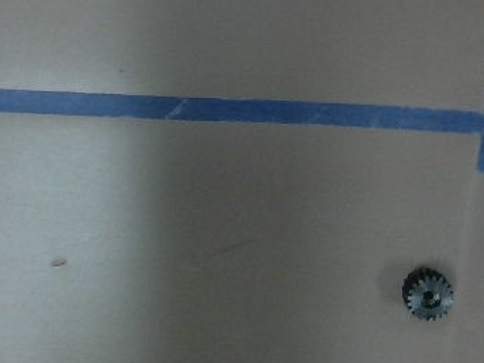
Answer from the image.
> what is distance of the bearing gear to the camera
28.9 cm
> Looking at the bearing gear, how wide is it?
2.2 cm
